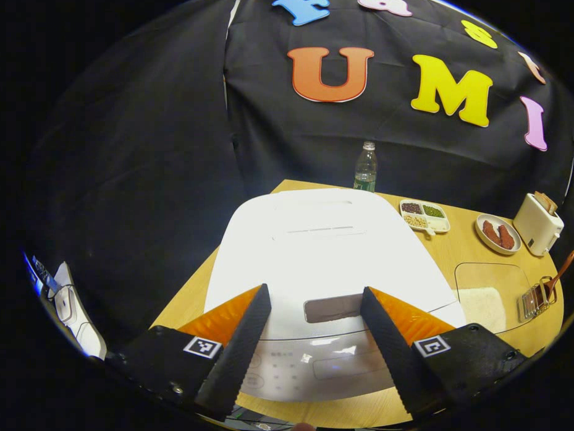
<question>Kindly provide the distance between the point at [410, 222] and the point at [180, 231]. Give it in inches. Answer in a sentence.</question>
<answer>As the crow flies, the point at [410, 222] to the point at [180, 231] is 30.3 inches.</answer>
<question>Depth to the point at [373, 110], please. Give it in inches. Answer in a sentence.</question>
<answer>Along the camera's viewing axis, the point at [373, 110] is 20.7 inches out.</answer>
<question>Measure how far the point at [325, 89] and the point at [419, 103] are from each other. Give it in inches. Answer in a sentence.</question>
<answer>The estimated distance from the point at [419, 103] to the point at [325, 89] is 12.9 inches.</answer>
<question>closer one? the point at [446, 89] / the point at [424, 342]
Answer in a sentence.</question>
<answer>Of the point at [446, 89] and the point at [424, 342], the camera is closer to the point at [424, 342].</answer>
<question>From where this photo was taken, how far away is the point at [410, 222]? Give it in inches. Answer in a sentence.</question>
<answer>The point at [410, 222] has a depth from the camera of 16.8 inches.</answer>
